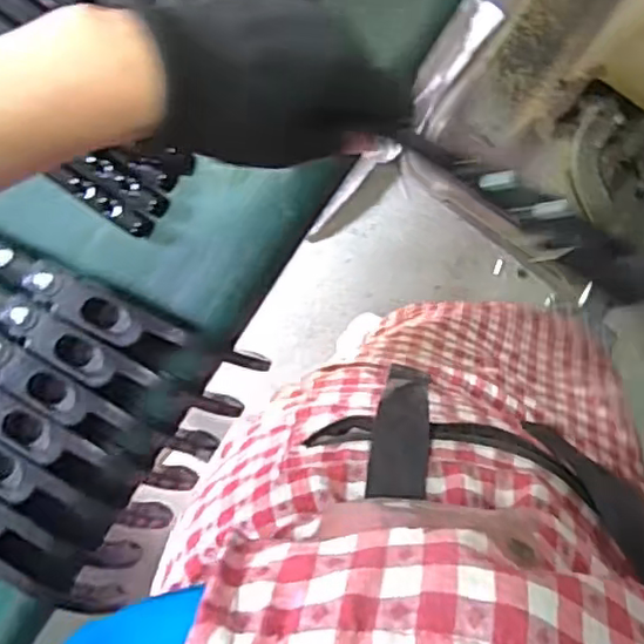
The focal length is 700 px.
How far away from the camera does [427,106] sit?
45.50 inches

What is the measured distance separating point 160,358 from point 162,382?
0.017 metres

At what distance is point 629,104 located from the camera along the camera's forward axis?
3.224 ft

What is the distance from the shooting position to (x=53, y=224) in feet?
1.640

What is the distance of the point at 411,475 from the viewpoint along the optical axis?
0.367 meters

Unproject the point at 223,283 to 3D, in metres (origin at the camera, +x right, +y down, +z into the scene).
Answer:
(-0.062, -0.029, 0.493)

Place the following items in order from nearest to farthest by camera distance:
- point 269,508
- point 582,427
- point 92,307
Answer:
point 269,508 → point 92,307 → point 582,427

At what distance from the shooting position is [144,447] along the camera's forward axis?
510 millimetres

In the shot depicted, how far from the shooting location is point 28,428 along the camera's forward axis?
1.622ft

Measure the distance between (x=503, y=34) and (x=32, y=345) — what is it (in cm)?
93.3

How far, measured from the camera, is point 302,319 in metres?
1.272

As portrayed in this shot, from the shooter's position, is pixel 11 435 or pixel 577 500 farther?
pixel 11 435

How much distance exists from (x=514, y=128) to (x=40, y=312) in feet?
2.784

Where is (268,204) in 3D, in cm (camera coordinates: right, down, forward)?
(-3.4, -8.3, 48.7)

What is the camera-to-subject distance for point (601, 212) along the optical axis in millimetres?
1076

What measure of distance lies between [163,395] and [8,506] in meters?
0.106

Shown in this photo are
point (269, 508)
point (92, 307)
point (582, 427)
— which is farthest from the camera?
point (582, 427)

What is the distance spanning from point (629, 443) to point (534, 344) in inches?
5.89

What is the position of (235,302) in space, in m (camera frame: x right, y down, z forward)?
(-0.054, -0.017, 0.497)

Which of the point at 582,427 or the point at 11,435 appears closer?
the point at 11,435

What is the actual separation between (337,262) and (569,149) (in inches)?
17.97

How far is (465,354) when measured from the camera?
0.637 meters
